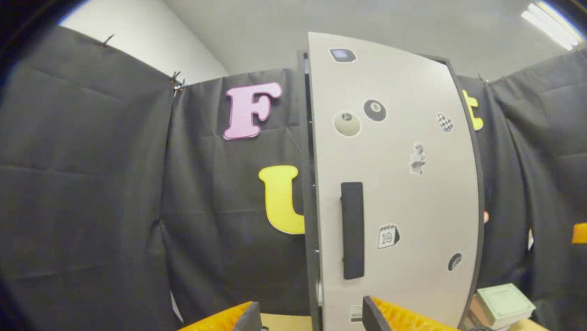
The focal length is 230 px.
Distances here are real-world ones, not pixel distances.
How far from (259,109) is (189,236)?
73.7cm

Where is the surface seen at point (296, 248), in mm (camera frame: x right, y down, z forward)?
(7, 372, 826)

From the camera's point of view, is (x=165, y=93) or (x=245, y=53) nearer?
(x=165, y=93)

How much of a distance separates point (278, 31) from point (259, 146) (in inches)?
73.98

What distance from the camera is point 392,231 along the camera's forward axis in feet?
1.09

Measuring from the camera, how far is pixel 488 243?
2.116 feet

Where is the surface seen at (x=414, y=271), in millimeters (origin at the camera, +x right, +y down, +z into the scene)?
(223, 217, 319)

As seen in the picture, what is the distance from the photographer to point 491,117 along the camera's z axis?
0.79 m

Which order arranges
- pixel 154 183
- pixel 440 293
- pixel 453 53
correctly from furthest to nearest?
pixel 453 53 → pixel 154 183 → pixel 440 293

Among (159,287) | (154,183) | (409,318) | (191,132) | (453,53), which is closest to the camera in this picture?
(409,318)

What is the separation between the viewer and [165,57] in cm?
145.1

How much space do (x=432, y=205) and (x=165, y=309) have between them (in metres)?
1.12

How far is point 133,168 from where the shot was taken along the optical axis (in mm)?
808

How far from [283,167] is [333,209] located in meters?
0.60

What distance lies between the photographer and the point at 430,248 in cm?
32.7

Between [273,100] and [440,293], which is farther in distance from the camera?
[273,100]

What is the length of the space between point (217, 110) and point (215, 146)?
22.2cm

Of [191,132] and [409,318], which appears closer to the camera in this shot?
[409,318]

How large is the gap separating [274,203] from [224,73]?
7.362 ft

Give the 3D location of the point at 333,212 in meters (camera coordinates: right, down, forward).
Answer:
(0.062, 0.084, 0.339)

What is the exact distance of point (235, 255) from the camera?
2.762 feet

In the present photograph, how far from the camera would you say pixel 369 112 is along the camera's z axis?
368mm

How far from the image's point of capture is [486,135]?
0.79 metres
